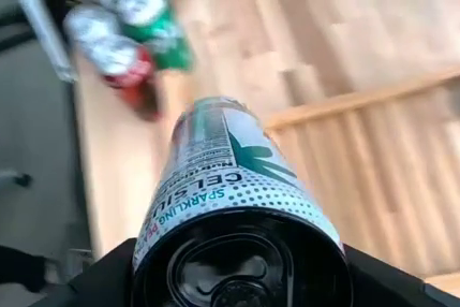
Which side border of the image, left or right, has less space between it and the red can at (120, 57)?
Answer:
left
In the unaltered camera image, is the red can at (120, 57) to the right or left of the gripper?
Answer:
left
